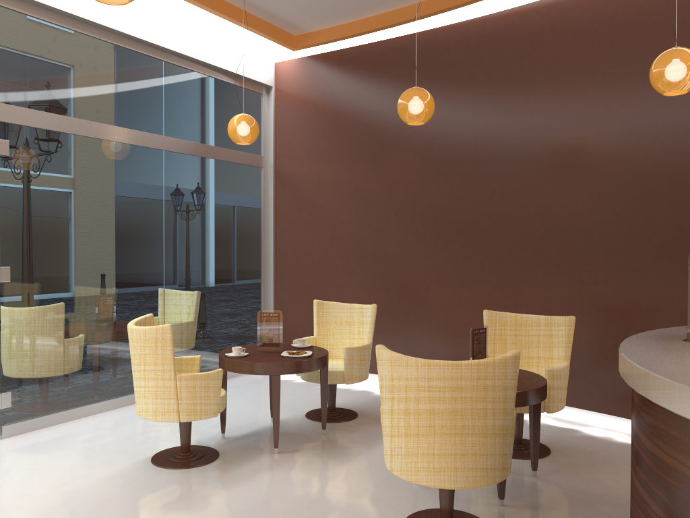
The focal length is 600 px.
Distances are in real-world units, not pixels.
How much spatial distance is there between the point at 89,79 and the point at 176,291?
220cm

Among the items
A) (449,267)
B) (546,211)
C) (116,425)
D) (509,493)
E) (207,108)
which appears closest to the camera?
(509,493)

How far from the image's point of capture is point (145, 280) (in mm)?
5889

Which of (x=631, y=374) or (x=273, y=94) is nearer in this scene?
(x=631, y=374)

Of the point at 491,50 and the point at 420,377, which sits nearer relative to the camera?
the point at 420,377

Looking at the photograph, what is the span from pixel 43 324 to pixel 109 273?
759 millimetres

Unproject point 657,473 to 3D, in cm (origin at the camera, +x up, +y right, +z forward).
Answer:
(-76, 110, 210)

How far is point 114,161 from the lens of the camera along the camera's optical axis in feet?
18.3

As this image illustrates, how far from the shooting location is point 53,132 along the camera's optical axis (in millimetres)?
5053

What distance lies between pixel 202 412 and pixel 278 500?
829 mm

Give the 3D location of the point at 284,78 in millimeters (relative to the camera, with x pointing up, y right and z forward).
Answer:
(2211, -748, 7328)

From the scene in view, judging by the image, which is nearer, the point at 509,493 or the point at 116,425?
the point at 509,493

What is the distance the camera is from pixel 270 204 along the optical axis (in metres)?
7.43

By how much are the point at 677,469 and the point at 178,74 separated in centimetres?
573

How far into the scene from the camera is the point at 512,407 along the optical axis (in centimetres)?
298

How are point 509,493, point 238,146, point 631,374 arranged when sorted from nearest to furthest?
point 631,374 → point 509,493 → point 238,146

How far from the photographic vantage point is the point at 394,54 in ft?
21.3

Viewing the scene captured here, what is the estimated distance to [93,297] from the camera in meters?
5.40

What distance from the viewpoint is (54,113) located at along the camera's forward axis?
16.6ft

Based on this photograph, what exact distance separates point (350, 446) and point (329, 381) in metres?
0.69

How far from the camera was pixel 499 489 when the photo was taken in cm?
351

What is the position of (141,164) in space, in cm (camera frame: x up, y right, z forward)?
(92, -199, 582)

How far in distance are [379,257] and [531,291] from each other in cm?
175
